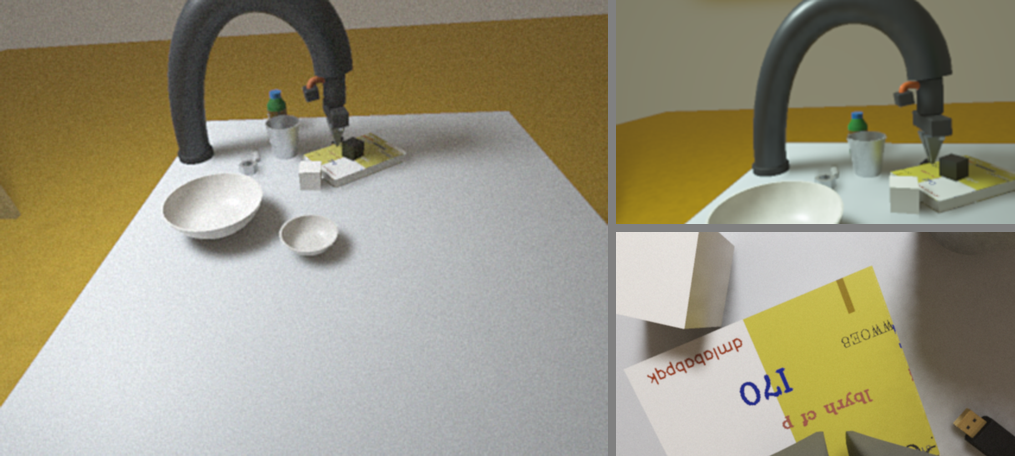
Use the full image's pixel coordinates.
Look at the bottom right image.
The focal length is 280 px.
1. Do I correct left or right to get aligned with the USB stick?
Right
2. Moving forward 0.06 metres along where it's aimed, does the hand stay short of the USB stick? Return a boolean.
False
